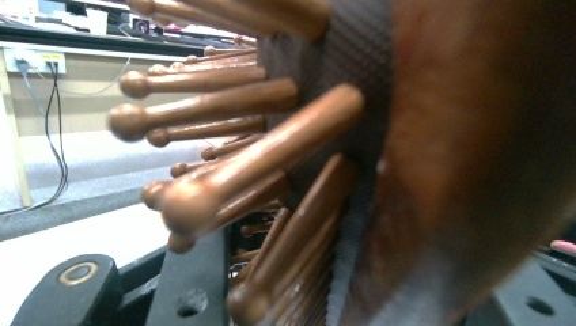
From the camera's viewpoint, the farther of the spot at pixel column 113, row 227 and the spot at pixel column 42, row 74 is the spot at pixel column 42, row 74.
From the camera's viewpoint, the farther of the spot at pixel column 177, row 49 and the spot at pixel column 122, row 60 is the spot at pixel column 122, row 60.
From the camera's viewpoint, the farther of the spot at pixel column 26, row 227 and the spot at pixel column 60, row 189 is the spot at pixel column 60, row 189.
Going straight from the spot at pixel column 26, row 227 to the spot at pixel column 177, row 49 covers 1.0 m.
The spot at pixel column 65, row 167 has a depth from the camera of 1.4 m.
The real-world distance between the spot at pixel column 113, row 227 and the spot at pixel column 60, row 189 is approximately 1.3 m.
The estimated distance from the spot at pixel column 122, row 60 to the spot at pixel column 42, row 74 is 0.3 m.
